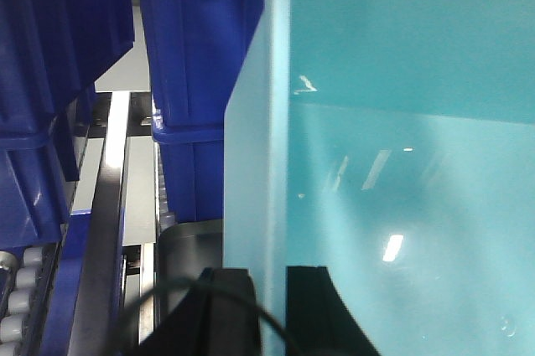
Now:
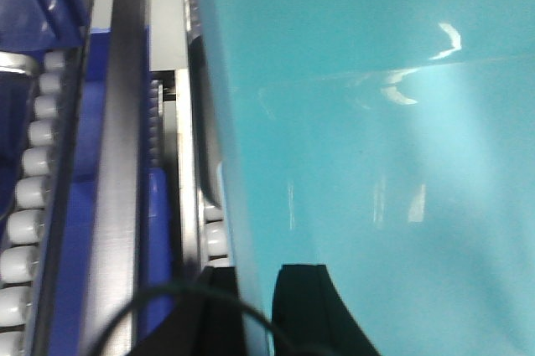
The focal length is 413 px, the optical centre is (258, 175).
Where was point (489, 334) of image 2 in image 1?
out of view
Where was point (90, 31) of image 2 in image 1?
[67, 226]
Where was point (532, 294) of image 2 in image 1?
out of view
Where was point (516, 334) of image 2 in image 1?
out of view
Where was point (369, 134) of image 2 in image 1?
hidden
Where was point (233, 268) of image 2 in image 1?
on the gripper
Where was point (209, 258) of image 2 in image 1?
out of view
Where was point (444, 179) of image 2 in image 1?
out of view
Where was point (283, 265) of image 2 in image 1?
on the gripper
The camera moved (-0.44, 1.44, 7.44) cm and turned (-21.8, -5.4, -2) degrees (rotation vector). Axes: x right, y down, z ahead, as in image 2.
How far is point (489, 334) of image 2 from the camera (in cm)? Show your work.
Match in image 1: out of view, so can't triangulate
Depth by eye ≈ 19.5 cm
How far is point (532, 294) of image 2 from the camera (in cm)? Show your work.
Match in image 1: out of view, so can't triangulate
Depth by eye ≈ 19.7 cm
